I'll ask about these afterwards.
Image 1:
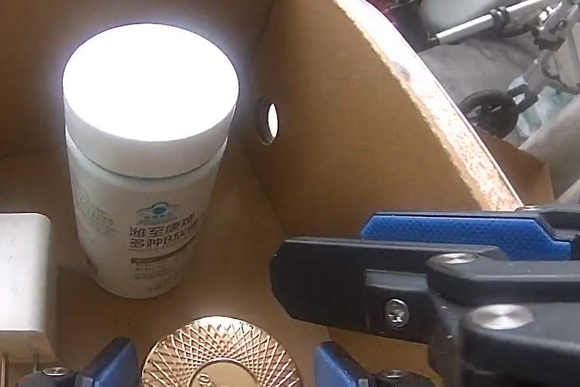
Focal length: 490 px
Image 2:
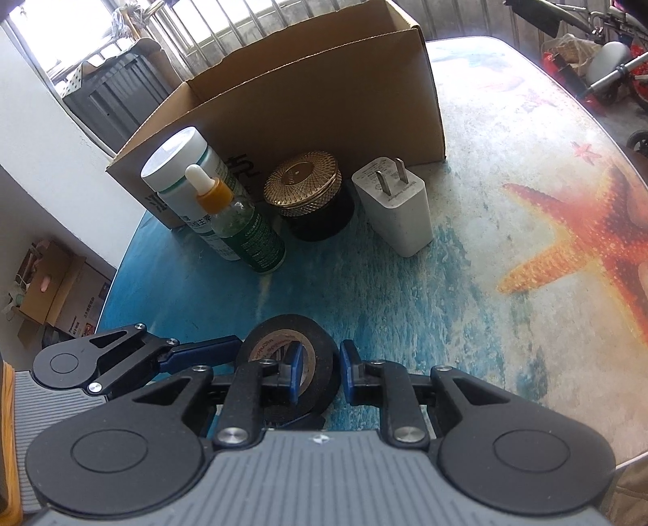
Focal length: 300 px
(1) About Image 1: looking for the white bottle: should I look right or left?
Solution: left
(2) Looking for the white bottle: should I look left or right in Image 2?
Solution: left
